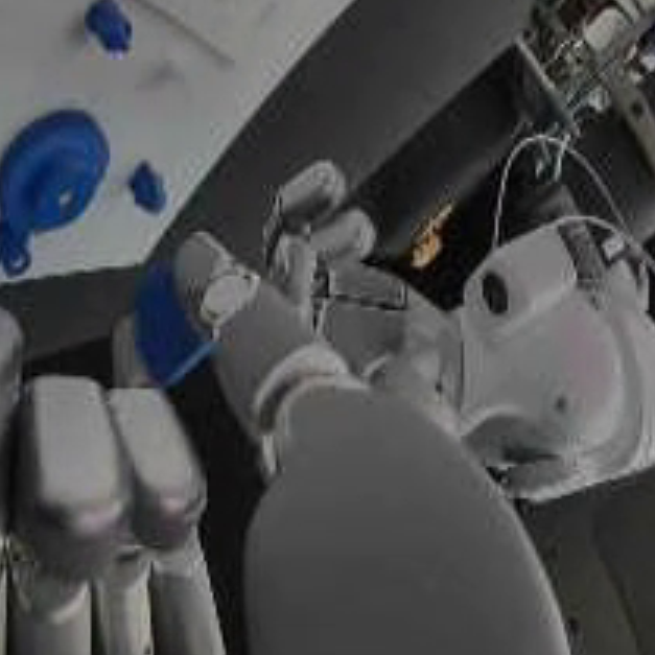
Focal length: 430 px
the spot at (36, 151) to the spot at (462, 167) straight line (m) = 1.323
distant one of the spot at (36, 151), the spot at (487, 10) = spot at (487, 10)
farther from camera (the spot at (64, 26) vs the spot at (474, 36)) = spot at (474, 36)
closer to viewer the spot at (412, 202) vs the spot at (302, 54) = spot at (302, 54)
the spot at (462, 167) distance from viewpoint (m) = 1.306
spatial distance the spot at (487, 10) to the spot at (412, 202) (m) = 0.966
